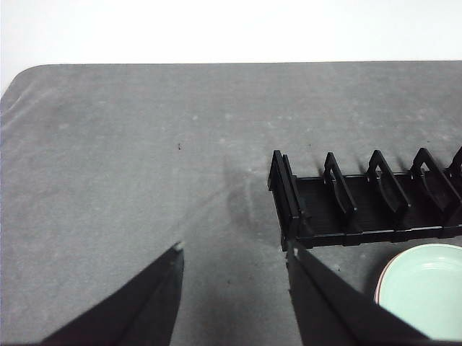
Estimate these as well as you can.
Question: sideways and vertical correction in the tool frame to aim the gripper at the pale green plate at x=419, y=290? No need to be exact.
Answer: You'd move 23 cm right and 21 cm down.

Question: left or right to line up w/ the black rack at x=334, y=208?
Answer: I'd say right.

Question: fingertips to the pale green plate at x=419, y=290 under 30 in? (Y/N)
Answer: Y.

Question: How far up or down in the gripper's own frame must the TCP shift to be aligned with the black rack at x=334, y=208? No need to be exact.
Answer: It's 15 cm down in the gripper's frame.

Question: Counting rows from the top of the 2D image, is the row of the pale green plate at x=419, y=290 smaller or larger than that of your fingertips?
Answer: The row number is larger for the pale green plate at x=419, y=290.

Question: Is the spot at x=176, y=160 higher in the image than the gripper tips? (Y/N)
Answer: Y.

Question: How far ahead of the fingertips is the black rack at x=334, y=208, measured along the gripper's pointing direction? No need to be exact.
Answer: About 34 cm along the axis.

